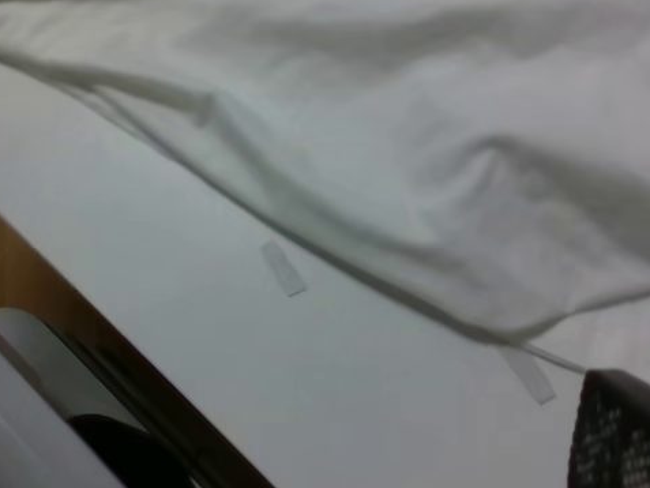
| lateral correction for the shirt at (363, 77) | right |
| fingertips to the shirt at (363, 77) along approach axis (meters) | 0.314 |
